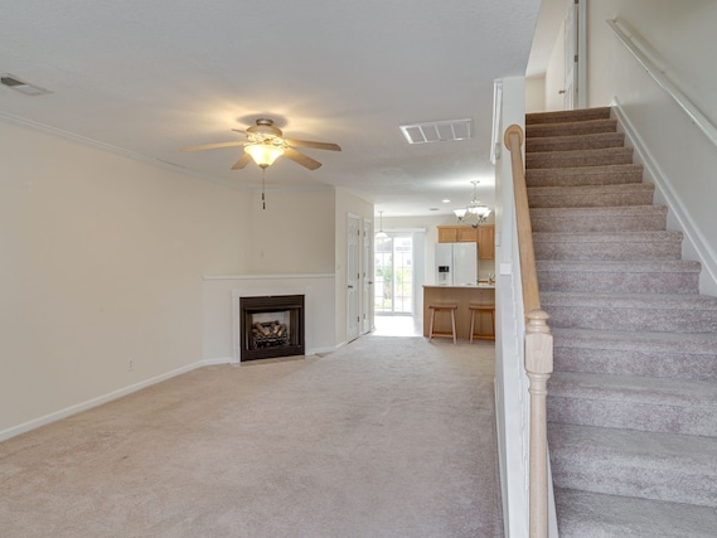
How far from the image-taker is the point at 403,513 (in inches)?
90.4

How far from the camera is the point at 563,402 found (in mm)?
2048

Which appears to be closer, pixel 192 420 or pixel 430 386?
pixel 192 420

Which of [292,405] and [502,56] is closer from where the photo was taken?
[502,56]

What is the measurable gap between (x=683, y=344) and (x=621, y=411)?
1.71 feet

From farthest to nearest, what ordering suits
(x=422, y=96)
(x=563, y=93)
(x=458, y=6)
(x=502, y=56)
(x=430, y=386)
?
1. (x=563, y=93)
2. (x=430, y=386)
3. (x=422, y=96)
4. (x=502, y=56)
5. (x=458, y=6)

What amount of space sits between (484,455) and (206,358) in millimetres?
3865

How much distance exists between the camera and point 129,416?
3690mm

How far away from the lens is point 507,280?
2540 millimetres

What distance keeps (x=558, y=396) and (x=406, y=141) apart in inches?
107

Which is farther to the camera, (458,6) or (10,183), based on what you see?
(10,183)

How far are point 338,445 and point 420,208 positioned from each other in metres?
6.79

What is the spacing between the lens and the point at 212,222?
5.73 meters

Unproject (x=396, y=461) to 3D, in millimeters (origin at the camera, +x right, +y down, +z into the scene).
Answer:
(249, 1284, 2883)

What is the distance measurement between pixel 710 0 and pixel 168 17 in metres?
2.87

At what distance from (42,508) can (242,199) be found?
4.68m

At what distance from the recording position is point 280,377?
5012 mm

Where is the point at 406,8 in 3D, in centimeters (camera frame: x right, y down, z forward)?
(21, -116, 194)

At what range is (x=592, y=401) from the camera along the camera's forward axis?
6.66 ft

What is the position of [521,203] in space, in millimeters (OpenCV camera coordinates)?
(677, -273, 1822)

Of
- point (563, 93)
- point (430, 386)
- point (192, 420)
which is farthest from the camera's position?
point (563, 93)

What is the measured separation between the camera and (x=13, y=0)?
1821 mm

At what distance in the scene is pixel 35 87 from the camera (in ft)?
8.92
